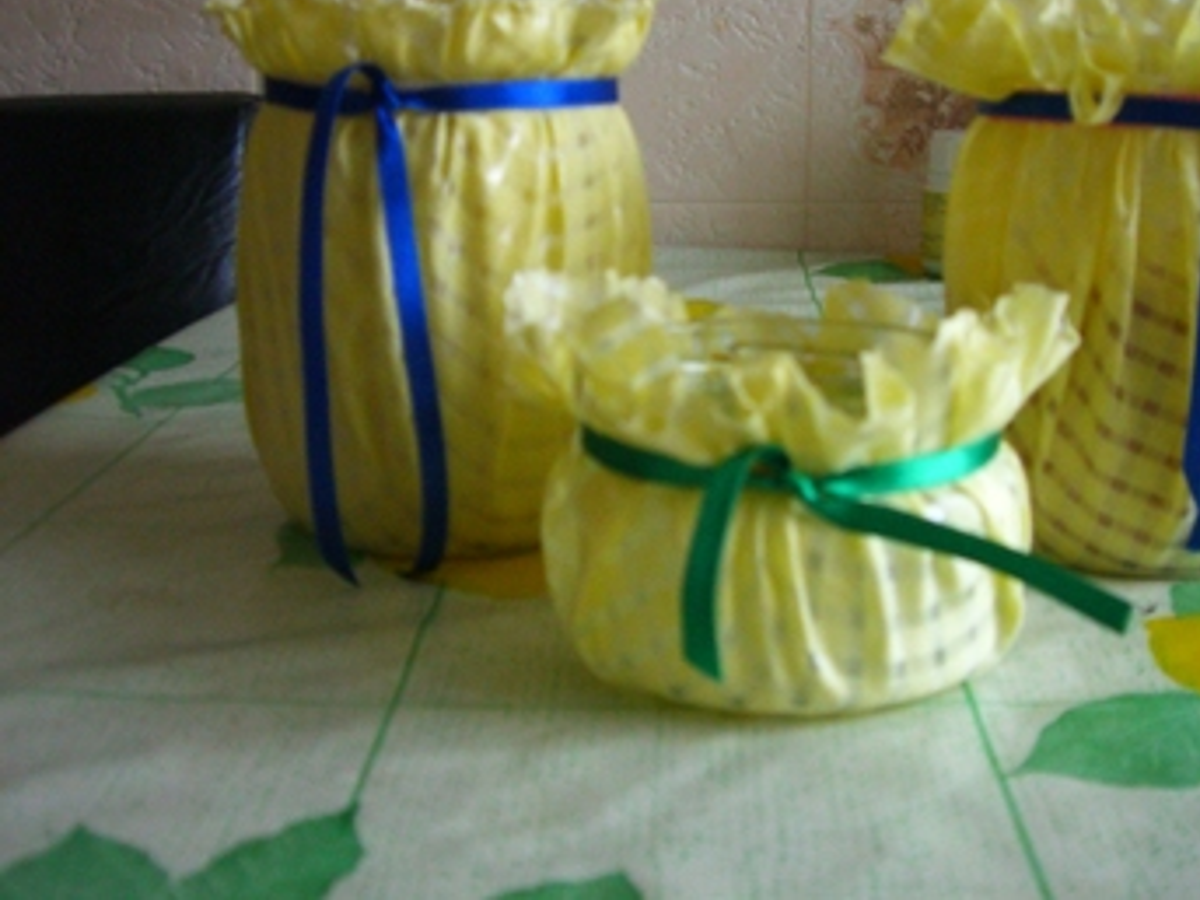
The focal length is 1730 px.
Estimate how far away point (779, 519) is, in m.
0.335
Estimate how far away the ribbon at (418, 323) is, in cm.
45.9
